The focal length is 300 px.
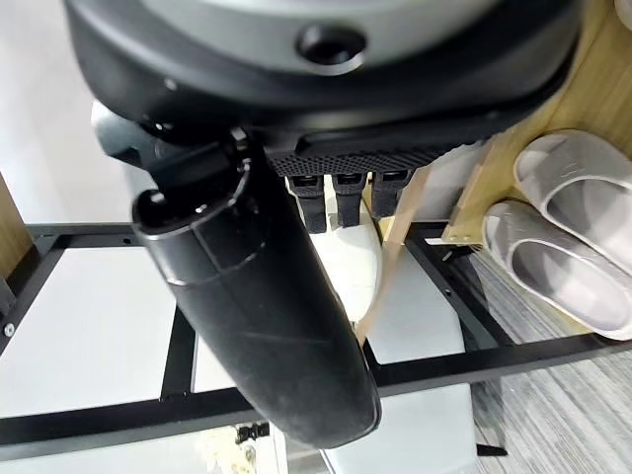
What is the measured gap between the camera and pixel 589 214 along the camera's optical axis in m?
0.37

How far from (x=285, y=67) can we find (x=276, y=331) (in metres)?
0.05

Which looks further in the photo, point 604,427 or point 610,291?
point 604,427

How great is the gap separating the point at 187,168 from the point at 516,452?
44.06 inches

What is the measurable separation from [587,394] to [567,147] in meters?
0.59

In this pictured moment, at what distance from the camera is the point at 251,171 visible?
0.174ft

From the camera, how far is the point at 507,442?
2.770ft

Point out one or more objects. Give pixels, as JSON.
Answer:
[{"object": "grey slippers", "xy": [564, 222]}]

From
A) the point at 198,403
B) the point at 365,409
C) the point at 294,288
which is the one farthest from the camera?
the point at 198,403

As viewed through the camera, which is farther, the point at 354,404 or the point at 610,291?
the point at 610,291

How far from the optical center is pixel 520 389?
801mm

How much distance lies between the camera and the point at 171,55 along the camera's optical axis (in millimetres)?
40

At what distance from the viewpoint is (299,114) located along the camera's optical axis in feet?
0.16

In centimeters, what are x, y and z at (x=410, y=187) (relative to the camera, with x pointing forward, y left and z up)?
(18.6, -5.9, 3.7)

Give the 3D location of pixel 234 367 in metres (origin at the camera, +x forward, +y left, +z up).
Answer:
(0.065, 0.018, -0.026)

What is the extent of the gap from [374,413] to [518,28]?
0.317 feet

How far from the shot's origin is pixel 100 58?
43mm

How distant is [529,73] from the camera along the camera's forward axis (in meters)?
0.05
